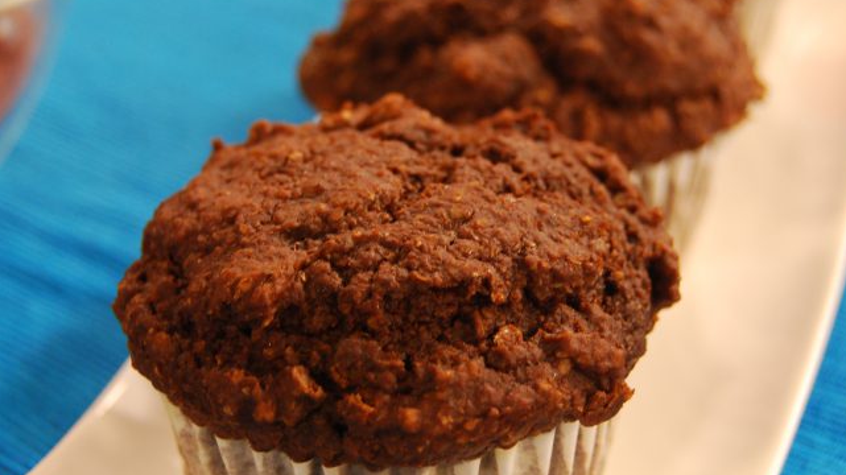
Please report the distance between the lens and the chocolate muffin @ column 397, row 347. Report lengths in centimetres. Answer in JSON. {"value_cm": 26}
